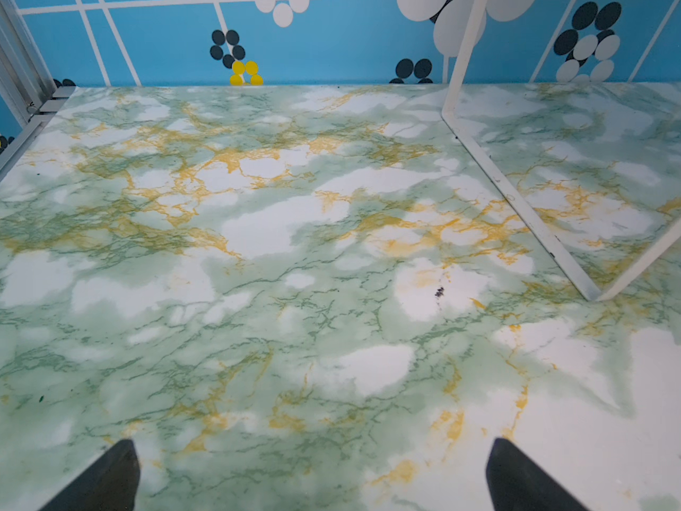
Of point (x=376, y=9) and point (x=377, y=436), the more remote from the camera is point (x=376, y=9).
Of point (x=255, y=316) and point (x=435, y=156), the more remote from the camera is point (x=435, y=156).
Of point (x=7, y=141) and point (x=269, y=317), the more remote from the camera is point (x=7, y=141).
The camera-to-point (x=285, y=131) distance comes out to 32.1 centimetres.
